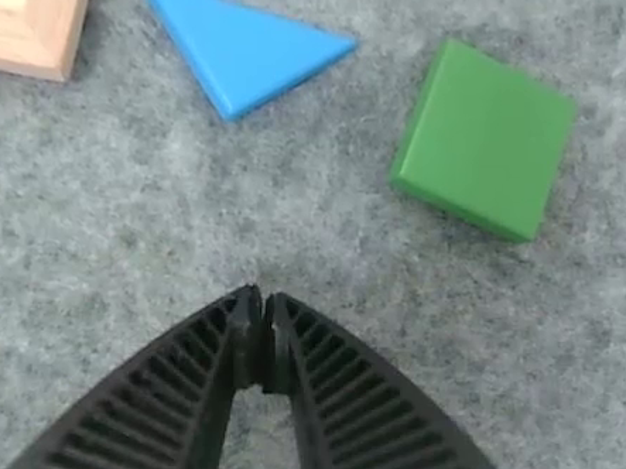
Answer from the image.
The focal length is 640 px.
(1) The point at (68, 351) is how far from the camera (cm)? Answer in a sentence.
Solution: From where the picture was taken, the point at (68, 351) is about 13.1 cm away.
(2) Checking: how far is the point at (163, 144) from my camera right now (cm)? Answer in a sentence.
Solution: From the lens, the point at (163, 144) is about 13.7 cm away.
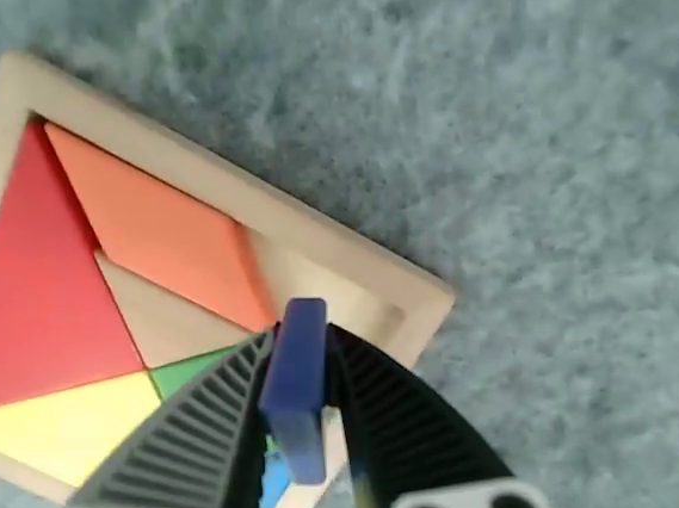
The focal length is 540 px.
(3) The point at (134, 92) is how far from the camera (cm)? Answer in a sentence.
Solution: From where the picture was taken, the point at (134, 92) is about 13.3 cm away.
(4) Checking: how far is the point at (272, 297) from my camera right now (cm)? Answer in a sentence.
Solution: From the lens, the point at (272, 297) is about 14.0 cm away.
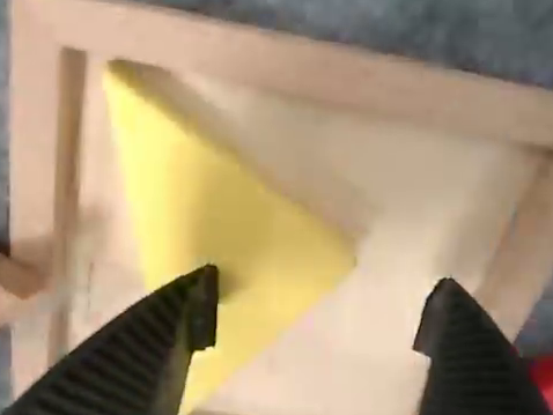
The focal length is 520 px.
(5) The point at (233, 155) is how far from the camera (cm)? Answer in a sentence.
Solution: From where the picture was taken, the point at (233, 155) is about 11.4 cm away.
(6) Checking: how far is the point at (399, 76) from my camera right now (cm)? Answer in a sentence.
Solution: From the lens, the point at (399, 76) is about 9.4 cm away.
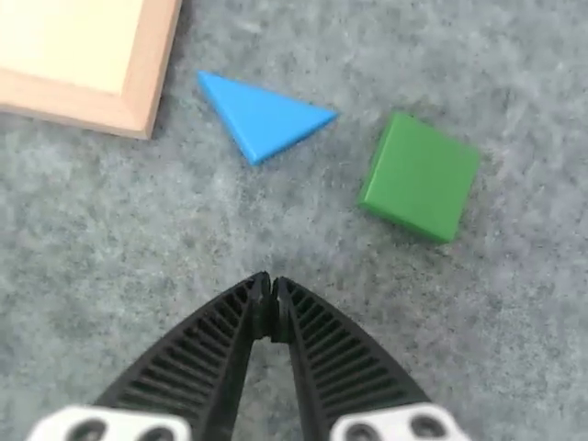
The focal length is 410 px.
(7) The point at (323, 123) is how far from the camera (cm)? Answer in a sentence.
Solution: From where the picture was taken, the point at (323, 123) is about 14.5 cm away.
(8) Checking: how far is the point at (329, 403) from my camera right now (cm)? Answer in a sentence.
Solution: From the lens, the point at (329, 403) is about 8.1 cm away.
